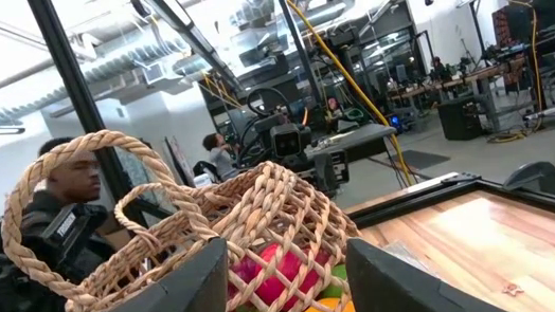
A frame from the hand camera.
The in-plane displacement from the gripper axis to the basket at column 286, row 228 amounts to 1.1 centimeters right and 7.0 centimeters down.
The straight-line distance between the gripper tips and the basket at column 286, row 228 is 17.1 centimeters.
